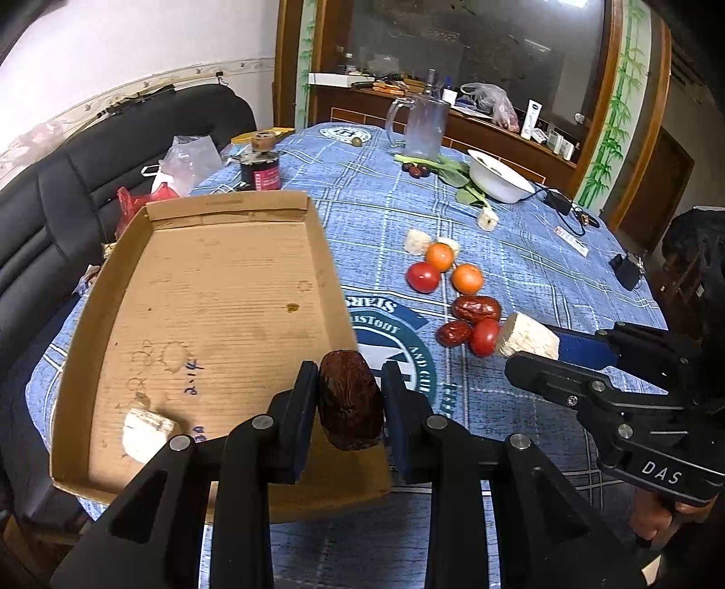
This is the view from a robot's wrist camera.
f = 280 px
additional distance the spot at pixel (277,259) beyond the cardboard tray at (218,290) - 4.2 centimeters.
straight-line distance the cardboard tray at (218,290) to the spot at pixel (559,454) - 32.9 centimeters.
less depth (the spot at pixel (318,465) vs the spot at pixel (508,256)) - The spot at pixel (318,465).
the spot at pixel (559,454) or the spot at pixel (212,198) farther away - The spot at pixel (212,198).
the spot at pixel (236,385) camera depth - 17.3 centimeters.
